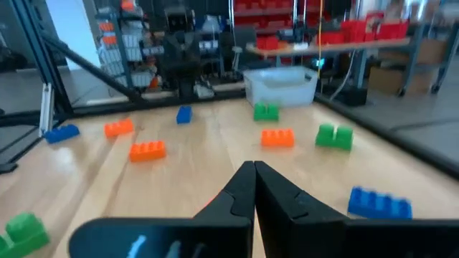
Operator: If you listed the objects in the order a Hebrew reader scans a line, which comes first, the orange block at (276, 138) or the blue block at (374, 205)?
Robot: the blue block
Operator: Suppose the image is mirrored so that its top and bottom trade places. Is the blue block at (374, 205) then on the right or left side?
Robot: right
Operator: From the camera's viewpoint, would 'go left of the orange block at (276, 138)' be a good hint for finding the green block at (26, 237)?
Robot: yes
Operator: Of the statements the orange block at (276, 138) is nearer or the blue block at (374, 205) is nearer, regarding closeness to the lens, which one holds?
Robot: the blue block is nearer
